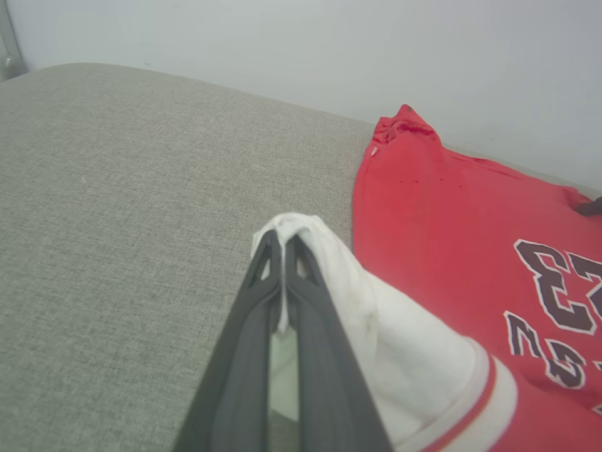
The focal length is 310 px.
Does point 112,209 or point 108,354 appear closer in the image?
point 108,354

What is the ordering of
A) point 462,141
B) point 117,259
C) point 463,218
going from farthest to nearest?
point 462,141, point 463,218, point 117,259

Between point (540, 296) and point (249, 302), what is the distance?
0.234m

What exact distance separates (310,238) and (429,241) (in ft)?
0.552

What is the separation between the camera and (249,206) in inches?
8.61

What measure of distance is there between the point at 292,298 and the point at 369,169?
0.225 meters

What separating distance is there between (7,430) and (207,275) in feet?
0.332

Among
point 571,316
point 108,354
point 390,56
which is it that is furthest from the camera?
point 390,56

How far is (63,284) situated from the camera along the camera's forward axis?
154 mm

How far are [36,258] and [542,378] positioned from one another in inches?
11.26

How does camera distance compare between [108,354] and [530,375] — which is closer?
[108,354]

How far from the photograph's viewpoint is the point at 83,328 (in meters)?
0.143

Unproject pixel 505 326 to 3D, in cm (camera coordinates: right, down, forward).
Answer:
(12.7, 6.3, 19.1)

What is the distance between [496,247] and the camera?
24.6 centimetres

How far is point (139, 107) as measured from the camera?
29.4cm

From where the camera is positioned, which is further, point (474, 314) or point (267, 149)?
point (267, 149)

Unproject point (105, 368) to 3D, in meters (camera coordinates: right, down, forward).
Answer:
(-0.087, 0.064, 0.134)

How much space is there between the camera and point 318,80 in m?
0.554

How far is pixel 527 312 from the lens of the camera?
0.203 meters

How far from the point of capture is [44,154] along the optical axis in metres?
0.217

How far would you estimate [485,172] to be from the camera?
1.133 ft

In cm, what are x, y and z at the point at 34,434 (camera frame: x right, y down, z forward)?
(-10.5, 8.2, 11.5)

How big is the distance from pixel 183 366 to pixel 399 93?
0.563 m
